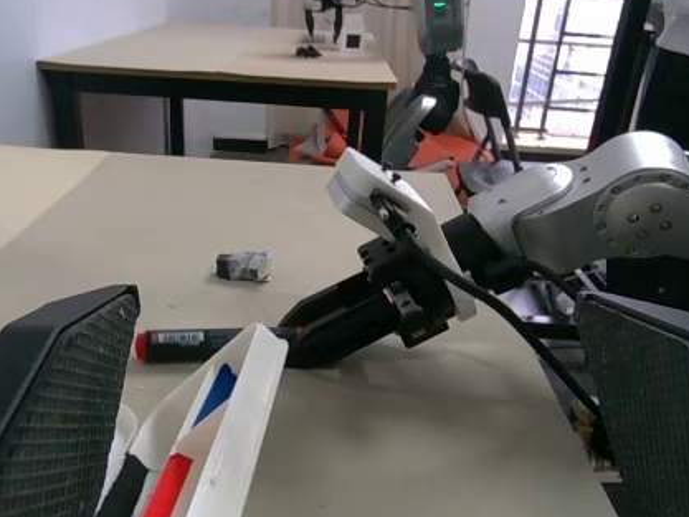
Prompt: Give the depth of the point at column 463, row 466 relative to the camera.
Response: Roughly 30.8 cm.

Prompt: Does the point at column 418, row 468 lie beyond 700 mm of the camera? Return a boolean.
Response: False

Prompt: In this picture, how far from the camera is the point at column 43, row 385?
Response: Roughly 6.6 cm.

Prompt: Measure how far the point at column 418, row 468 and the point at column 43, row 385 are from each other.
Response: Roughly 26.1 cm.

